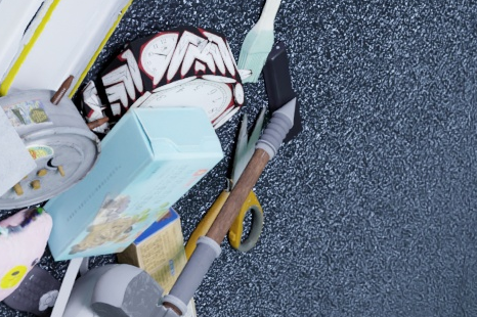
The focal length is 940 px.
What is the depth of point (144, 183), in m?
0.762
